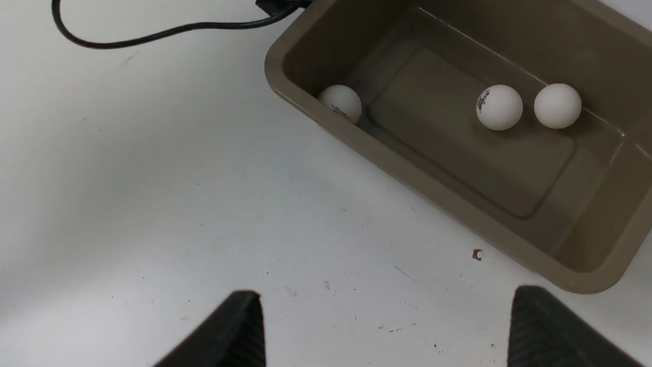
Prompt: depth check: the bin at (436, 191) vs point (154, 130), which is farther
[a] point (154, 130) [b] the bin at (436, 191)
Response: [a] point (154, 130)

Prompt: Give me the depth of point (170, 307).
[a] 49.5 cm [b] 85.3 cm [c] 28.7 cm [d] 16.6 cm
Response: [a] 49.5 cm

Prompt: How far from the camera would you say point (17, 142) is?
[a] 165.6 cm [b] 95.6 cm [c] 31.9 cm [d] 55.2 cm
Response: [d] 55.2 cm

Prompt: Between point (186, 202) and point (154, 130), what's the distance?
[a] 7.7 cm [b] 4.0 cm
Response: [a] 7.7 cm

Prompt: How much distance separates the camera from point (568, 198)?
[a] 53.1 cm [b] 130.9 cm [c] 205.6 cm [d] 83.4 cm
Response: [a] 53.1 cm

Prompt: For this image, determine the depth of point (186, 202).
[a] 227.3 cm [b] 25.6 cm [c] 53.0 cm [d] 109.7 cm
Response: [c] 53.0 cm

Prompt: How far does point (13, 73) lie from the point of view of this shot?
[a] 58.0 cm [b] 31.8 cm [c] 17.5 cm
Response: [a] 58.0 cm

